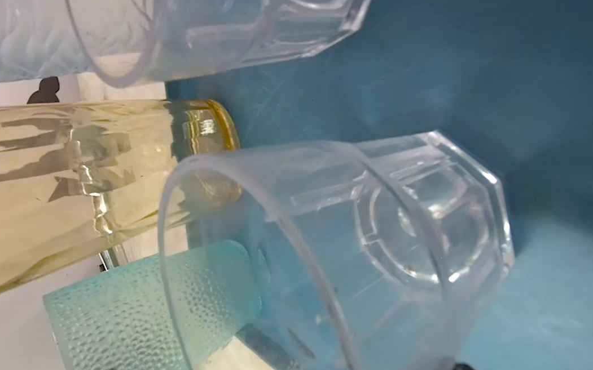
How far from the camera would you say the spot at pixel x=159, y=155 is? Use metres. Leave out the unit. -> 0.200
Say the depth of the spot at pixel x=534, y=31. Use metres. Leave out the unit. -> 0.111
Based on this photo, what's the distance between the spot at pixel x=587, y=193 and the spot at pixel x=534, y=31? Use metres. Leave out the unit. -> 0.046
